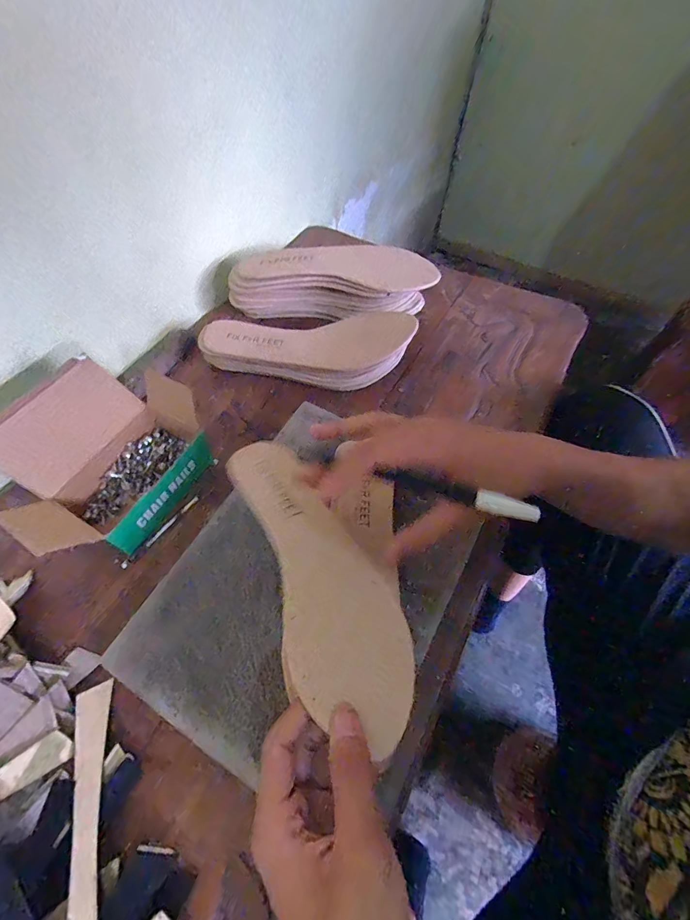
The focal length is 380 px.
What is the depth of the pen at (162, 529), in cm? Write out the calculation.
Opposite edges: (121, 567), (199, 497)
Real span parallel to the image plane ≈ 9.7 cm
Span in pixels = √((199 − 121)² + (567 − 497)²) = 105 px
Distance from the camera = focal length × real span ÷ span in pixels = 380 × 9.7 ÷ 105 = 35.1 cm
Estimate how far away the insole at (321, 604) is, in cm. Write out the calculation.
Opposite edges: (292, 452), (378, 765)
Real span parallel to the image plane ≈ 22.6 cm
Span in pixels = √((378 − 292)² + (765 − 452)²) = 325 px
Distance from the camera = focal length × real span ÷ span in pixels = 380 × 22.6 ÷ 325 = 26.4 cm
